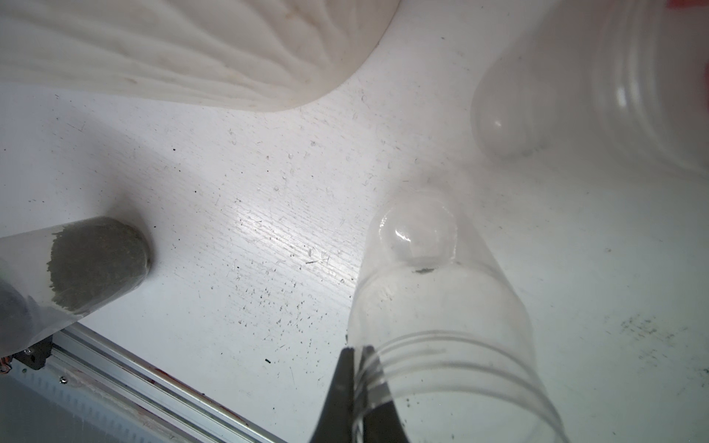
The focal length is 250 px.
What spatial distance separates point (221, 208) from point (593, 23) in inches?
11.67

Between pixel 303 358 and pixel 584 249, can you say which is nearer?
pixel 584 249

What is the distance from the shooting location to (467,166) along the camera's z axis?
0.18 m

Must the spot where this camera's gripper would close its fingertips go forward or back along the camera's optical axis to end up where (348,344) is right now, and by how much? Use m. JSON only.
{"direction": "forward", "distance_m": 0.030}

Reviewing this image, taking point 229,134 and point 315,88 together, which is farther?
point 229,134

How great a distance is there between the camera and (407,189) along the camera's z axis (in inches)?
7.64

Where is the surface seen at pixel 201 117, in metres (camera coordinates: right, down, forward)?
(-0.129, -0.079, 0.207)

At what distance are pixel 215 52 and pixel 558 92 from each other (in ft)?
0.66

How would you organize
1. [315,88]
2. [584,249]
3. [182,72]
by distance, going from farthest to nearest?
1. [584,249]
2. [315,88]
3. [182,72]

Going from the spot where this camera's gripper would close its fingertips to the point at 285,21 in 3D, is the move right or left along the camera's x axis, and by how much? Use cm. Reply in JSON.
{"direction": "left", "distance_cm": 2.4}

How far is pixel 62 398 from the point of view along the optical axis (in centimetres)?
32.4

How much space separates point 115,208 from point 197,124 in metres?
0.13

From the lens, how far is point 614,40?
15.3 centimetres

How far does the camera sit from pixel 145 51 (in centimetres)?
6.5

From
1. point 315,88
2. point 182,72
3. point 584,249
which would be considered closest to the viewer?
point 182,72

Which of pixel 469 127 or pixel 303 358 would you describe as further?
pixel 303 358

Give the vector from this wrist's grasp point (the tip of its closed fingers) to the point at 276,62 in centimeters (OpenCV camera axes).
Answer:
(-3.4, -11.1, 0.8)

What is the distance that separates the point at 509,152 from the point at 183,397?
410mm

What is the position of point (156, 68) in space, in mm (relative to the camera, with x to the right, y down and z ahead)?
(-59, -42, 74)

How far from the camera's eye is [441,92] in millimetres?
175

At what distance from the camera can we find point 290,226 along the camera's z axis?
0.22 meters

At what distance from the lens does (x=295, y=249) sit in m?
0.22

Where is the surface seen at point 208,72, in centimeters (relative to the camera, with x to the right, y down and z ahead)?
(-5.2, -4.8, 8.8)

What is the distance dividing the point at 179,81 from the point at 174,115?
159 mm

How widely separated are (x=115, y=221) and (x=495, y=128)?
1.077ft

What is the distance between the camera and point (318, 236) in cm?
21.6

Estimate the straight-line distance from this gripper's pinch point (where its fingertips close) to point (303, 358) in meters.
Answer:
0.18
